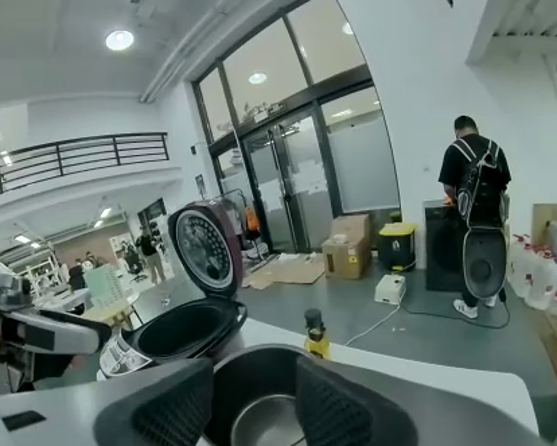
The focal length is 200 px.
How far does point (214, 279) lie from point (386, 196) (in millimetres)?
2905

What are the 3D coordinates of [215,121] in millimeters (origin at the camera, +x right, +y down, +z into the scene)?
(-1321, -2261, 4231)

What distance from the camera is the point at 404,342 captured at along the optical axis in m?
1.238

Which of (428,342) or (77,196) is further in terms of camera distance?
(77,196)

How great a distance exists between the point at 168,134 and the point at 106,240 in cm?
455.5

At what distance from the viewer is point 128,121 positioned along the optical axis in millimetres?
3925

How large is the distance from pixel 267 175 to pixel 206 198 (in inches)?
59.05

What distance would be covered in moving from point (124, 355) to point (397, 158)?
118.80 inches

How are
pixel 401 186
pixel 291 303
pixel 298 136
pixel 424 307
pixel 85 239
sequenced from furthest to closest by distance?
1. pixel 85 239
2. pixel 298 136
3. pixel 401 186
4. pixel 291 303
5. pixel 424 307

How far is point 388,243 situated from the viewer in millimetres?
2350

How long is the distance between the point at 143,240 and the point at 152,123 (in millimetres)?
3042

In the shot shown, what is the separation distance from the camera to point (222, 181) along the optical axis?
445.4 cm

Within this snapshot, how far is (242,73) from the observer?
3604 mm

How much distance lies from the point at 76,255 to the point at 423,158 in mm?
9304

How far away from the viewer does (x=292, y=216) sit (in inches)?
145.71

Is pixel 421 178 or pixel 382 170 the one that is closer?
pixel 421 178

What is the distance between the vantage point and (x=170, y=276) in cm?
487.4

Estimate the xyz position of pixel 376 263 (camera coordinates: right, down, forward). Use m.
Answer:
(1.368, 0.527, 2.686)

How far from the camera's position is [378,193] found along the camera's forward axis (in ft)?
9.401

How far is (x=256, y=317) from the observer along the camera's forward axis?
204.8 centimetres

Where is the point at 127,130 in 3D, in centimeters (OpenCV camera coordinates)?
(-340.1, -229.8, 387.6)

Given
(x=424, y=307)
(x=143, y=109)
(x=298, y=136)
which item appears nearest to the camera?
(x=424, y=307)
